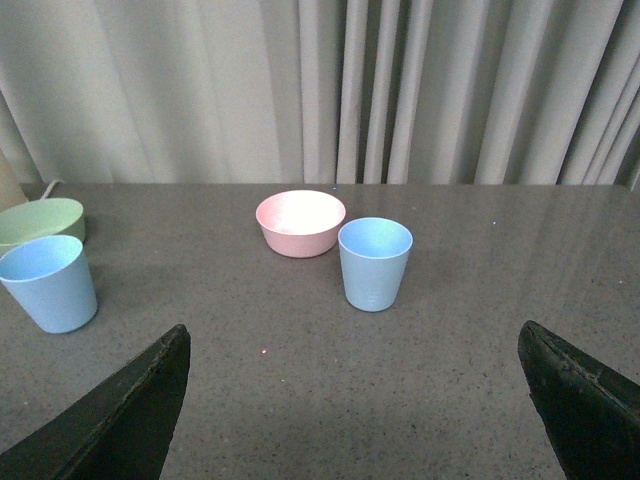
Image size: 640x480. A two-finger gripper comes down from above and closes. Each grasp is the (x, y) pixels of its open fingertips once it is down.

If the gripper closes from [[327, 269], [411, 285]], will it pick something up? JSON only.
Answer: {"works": true}

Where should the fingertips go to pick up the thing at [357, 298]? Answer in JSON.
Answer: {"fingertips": [[333, 275], [415, 276]]}

